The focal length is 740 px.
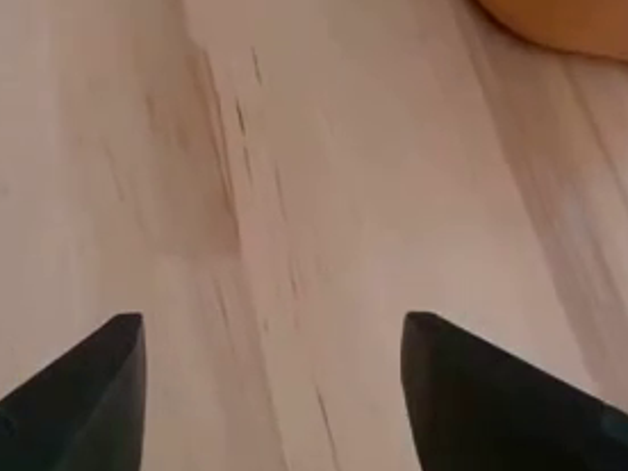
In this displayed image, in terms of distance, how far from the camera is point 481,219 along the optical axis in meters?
0.257

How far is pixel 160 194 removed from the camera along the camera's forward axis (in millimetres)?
206

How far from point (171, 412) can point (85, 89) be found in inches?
3.81

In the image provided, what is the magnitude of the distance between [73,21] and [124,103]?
0.105 feet

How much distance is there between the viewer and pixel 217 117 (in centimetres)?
22.7

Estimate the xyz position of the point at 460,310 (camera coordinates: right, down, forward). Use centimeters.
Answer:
(4.4, 2.3, 23.6)

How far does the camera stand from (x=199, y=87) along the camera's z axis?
0.749 feet

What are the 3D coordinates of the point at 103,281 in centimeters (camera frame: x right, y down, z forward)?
(-5.5, 1.2, 18.8)

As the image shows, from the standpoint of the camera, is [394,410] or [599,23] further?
[599,23]

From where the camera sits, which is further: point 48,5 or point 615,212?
point 615,212

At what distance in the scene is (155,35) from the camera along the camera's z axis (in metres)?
0.230

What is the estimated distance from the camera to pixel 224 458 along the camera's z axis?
183 mm

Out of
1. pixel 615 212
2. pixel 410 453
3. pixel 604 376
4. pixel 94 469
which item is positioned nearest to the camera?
pixel 94 469

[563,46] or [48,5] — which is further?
[563,46]

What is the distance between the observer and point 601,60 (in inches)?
12.91

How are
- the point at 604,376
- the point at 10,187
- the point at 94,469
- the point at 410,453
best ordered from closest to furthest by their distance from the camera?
1. the point at 94,469
2. the point at 10,187
3. the point at 410,453
4. the point at 604,376

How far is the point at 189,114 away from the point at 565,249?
0.454ft

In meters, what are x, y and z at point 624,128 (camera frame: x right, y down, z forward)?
(0.123, -0.043, 0.314)

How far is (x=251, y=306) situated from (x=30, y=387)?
13.0 centimetres

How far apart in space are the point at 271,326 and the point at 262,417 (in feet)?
0.083

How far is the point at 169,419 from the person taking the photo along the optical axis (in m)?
0.181

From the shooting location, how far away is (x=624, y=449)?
7.1 centimetres

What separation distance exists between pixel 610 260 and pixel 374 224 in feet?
0.313
